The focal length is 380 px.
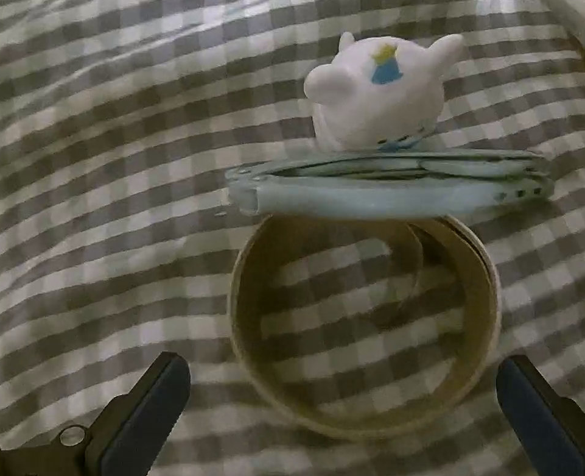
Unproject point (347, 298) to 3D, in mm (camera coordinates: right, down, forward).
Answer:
(21, 23, 141)

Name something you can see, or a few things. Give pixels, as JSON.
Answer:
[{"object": "ring", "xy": [363, 333]}]

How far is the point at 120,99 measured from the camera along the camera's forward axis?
0.511ft

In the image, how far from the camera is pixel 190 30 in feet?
0.515

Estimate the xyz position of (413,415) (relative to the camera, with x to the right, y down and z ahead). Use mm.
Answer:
(40, 62, 115)

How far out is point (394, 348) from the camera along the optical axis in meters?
0.133

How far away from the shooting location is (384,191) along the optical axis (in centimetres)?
11.5

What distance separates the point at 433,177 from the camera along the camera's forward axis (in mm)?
123

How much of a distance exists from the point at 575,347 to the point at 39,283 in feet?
0.778

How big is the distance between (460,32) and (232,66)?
119 millimetres

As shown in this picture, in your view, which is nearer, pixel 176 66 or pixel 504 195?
pixel 504 195

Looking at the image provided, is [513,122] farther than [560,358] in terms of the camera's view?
Yes

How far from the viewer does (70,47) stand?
0.149m

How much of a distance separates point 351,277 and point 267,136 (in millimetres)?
72

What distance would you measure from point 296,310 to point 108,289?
3.20 inches

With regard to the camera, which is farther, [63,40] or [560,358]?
[63,40]

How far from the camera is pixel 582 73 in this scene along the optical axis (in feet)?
0.508

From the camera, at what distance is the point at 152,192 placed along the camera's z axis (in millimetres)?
156
